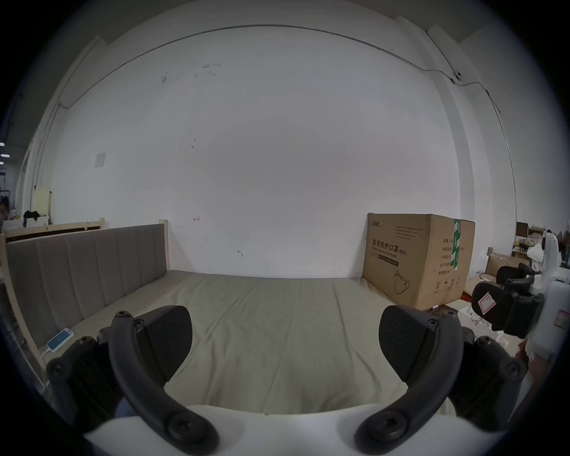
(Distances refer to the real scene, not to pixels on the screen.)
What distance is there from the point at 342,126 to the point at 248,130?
2.394 ft

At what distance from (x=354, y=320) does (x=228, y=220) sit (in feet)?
3.17

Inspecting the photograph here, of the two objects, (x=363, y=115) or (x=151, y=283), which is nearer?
(x=151, y=283)

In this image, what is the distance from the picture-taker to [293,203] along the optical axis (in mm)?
1147

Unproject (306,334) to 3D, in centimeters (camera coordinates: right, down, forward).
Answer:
(8.0, 39.6, 54.8)

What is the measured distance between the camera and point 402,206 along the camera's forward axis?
3.948ft

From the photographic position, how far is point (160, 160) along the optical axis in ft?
3.42

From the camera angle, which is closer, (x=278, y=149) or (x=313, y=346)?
(x=313, y=346)

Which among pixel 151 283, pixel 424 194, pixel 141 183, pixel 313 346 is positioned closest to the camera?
pixel 313 346

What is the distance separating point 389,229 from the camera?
0.91m

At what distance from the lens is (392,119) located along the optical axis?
1.14 meters

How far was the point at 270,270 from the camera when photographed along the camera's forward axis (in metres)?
1.17

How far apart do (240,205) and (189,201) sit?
39.7 cm

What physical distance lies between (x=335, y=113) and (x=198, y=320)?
1601 millimetres

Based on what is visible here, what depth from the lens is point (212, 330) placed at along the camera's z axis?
1.709 ft

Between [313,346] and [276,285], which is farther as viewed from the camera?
[276,285]

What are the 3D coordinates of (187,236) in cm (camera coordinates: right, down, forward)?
(-72.0, 5.9, 110.7)

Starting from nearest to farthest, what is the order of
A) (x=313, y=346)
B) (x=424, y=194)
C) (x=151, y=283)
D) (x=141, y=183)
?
(x=313, y=346) < (x=151, y=283) < (x=141, y=183) < (x=424, y=194)

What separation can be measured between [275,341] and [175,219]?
1083mm

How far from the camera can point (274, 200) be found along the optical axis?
1136 millimetres

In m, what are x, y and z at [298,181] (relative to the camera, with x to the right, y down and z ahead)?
(0.090, -0.328, 1.138)

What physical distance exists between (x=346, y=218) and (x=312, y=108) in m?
0.90

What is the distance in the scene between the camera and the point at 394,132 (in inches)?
45.30
